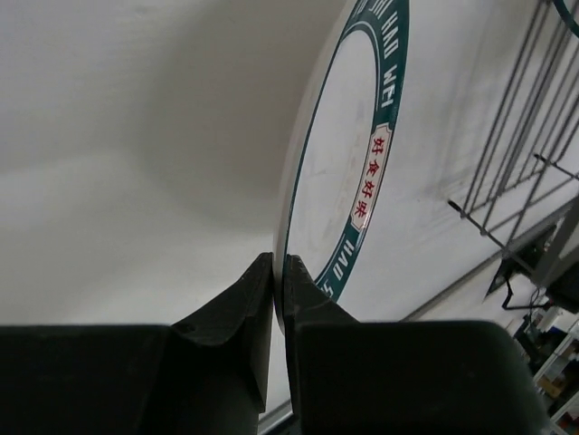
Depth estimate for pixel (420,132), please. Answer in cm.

27.9

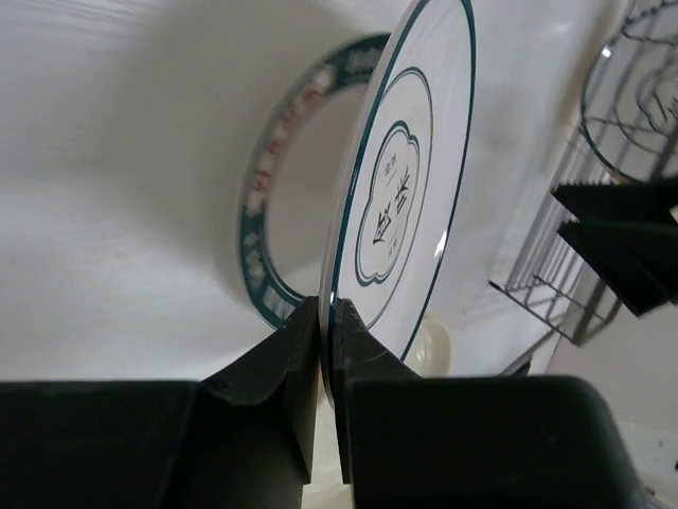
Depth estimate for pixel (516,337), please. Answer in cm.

72.0

